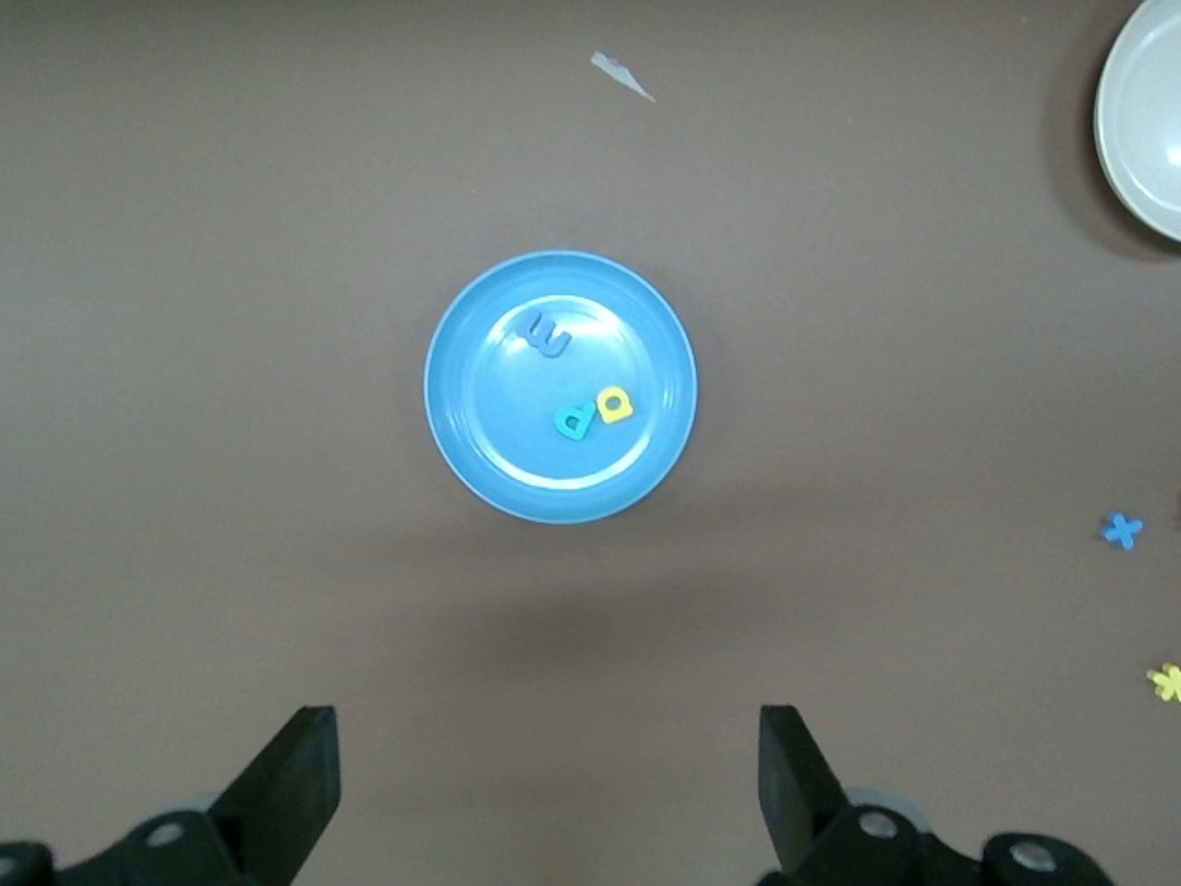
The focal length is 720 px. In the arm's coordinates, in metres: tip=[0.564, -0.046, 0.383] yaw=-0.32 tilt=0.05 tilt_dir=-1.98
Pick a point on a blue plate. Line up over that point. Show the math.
Blue plate: pixel (560, 386)
Spot straight below the gripper: (585, 461)
Offset right in the picture ≈ -0.018 m
Offset up in the picture ≈ 0.056 m
Picture right, in the arm's axes = (cos(yaw), sin(yaw)) = (cos(-0.32), sin(-0.32)) = (0.949, -0.315)
Picture up, in the arm's axes = (-sin(yaw), cos(yaw)) = (0.315, 0.949)
Move = offset right * picture right + offset up * picture up = -0.018 * (0.949, -0.315) + 0.056 * (0.315, 0.949) = (0.001, 0.059) m
Goal = tip + move = (0.564, -0.046) + (0.001, 0.059) = (0.565, 0.013) m
Length of the move = sqrt(0.001^2 + 0.059^2) = 0.059 m
Lined up to begin with (within 0.02 m)? 0.059 >= 0.02, so no
